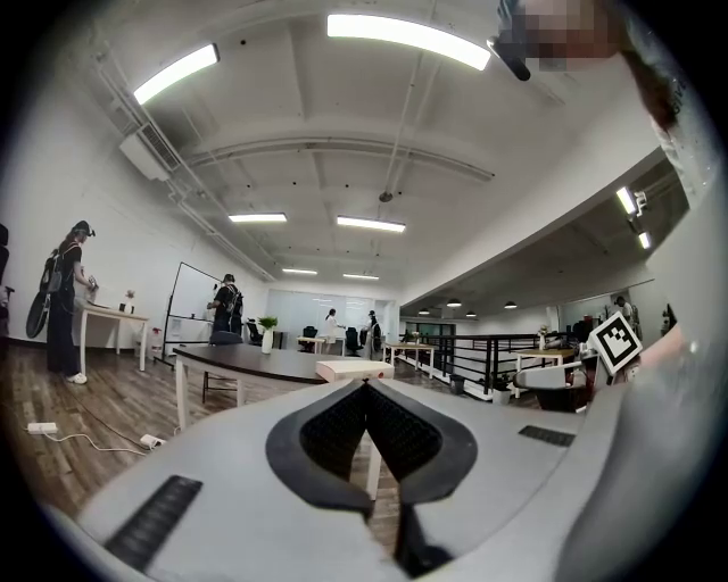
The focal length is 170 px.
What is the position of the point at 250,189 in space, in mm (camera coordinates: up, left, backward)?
(2240, 2501, -3057)

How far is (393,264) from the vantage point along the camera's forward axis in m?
6.503

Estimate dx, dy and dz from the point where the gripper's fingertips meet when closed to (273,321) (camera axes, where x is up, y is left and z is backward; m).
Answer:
(-0.176, 0.693, -1.088)

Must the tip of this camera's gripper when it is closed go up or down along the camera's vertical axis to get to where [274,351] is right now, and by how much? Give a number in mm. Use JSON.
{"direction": "down", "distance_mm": 459}

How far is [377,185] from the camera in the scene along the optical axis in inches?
119.06

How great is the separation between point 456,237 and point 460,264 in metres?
0.621

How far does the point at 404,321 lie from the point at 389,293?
3.929ft

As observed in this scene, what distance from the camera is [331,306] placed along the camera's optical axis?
247.07 inches

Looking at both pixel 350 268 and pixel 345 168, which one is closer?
pixel 345 168

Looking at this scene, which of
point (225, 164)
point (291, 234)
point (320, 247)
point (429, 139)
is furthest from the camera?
point (320, 247)

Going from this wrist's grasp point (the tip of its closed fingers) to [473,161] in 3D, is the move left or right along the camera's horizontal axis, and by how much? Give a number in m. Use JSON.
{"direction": "right", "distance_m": 1.647}

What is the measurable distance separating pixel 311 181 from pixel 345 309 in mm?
4414

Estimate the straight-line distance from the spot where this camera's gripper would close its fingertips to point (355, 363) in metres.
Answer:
0.836

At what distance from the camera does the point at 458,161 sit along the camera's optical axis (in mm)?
2030

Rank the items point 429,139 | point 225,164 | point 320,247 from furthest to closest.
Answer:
point 320,247, point 225,164, point 429,139

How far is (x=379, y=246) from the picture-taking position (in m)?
5.382

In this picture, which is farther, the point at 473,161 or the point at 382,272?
the point at 382,272

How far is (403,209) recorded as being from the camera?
3644 millimetres

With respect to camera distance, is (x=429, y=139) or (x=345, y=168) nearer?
(x=429, y=139)

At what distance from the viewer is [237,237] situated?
13.745 feet

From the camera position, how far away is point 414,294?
5552 millimetres

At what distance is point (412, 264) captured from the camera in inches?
233.18

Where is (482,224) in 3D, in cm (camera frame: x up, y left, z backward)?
(115.4, -205.2, -253.7)

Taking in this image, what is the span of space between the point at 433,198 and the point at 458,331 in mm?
4935

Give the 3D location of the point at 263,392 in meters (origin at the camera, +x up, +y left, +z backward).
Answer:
(-1.421, 1.405, -1.983)

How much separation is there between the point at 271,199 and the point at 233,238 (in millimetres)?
1760

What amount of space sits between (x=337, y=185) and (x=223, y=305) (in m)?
3.141
